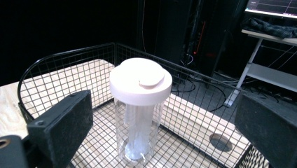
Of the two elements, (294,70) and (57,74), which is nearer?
(57,74)

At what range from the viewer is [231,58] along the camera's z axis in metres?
1.735

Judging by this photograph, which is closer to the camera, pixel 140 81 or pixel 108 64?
pixel 140 81

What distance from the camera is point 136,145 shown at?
23.5 centimetres

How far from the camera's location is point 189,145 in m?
0.325

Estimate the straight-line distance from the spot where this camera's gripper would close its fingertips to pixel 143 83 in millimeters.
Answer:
65

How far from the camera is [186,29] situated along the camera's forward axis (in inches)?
57.79

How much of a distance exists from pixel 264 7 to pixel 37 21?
180.8 cm

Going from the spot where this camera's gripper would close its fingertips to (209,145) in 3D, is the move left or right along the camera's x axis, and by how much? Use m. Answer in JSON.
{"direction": "right", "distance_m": 0.125}

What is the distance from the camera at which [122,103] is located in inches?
7.80

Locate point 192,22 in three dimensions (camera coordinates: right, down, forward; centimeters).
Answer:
(50.5, -70.3, 174.3)

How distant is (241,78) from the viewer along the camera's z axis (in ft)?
5.568

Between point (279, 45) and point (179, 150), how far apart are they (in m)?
1.748

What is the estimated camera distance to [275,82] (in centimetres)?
156.2

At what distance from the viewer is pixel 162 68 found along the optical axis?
0.678ft

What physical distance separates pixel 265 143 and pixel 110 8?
1.361 m

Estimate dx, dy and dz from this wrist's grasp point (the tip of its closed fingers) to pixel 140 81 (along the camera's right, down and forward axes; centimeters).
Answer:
(-1.8, -1.0, 6.6)

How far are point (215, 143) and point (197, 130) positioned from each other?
0.046 meters

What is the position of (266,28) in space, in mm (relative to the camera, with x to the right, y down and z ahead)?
(878, -411, 1115)

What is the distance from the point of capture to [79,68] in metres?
0.575

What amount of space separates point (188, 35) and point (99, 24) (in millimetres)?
1037

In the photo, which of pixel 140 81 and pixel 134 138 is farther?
pixel 134 138

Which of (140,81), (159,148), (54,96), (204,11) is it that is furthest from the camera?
(204,11)

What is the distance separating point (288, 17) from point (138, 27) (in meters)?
1.313

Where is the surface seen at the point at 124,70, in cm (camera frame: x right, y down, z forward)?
(-3.1, -1.8, 20.0)

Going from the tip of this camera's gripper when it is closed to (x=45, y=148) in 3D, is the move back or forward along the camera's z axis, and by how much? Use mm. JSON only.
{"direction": "back", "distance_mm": 56}

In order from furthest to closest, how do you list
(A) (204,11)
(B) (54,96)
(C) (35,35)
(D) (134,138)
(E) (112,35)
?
1. (A) (204,11)
2. (E) (112,35)
3. (C) (35,35)
4. (B) (54,96)
5. (D) (134,138)
